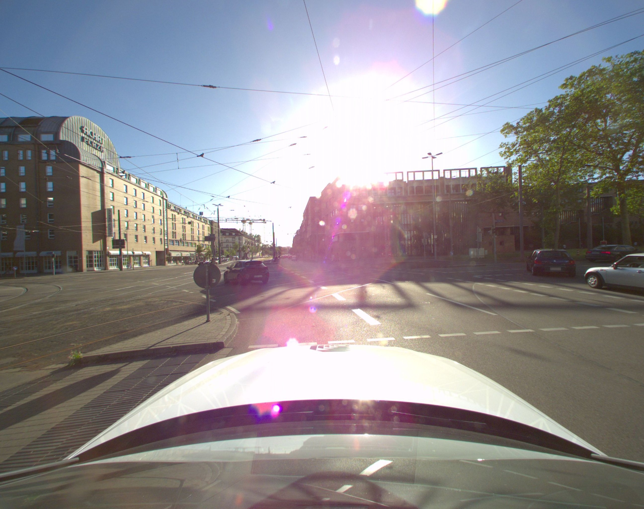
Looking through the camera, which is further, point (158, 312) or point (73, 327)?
point (158, 312)

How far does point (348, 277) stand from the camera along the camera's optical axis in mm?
15644

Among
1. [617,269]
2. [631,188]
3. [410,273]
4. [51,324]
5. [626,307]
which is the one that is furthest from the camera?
[631,188]

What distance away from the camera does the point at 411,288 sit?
9.89m

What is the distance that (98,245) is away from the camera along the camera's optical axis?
4644 cm

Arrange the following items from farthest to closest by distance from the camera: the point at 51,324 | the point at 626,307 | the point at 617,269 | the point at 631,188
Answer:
the point at 631,188 > the point at 617,269 > the point at 51,324 > the point at 626,307

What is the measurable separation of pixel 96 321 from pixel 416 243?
53686 mm

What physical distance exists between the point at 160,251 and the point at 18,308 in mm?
72046

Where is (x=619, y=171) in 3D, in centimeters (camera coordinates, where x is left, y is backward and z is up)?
(-2902, -2388, 800)

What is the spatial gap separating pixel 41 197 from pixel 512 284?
67411mm

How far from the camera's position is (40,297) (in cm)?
1209

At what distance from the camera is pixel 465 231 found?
54.0m

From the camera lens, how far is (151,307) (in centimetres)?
850

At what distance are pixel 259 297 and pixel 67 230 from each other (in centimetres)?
5462

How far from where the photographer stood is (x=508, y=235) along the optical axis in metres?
54.7

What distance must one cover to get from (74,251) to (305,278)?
5200 cm

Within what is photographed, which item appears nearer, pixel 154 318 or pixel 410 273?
pixel 154 318

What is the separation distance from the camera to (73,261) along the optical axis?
43545mm

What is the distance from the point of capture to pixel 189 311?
767 cm

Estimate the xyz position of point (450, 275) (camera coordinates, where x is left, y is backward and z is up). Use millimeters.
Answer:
(-7360, -14285, -1311)

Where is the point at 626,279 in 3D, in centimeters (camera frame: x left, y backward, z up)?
(-1032, -828, -88)

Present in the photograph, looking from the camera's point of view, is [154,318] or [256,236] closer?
[154,318]

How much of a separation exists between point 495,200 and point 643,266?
31.6 m
